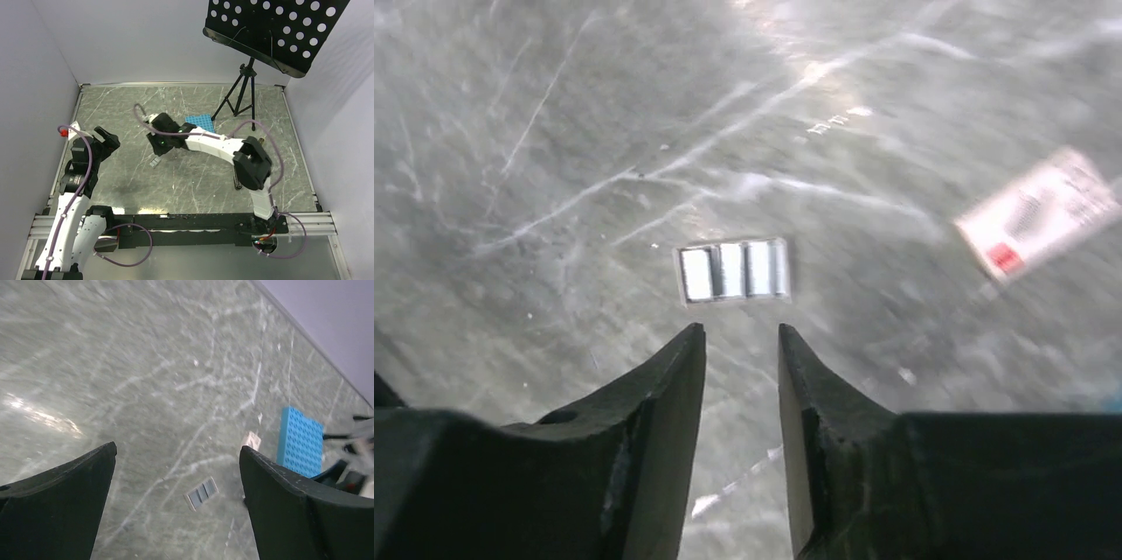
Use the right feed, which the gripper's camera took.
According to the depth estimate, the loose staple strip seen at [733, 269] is 23.2 cm from the camera.
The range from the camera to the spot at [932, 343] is 22.1 cm.
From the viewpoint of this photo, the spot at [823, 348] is 23.2 cm away.
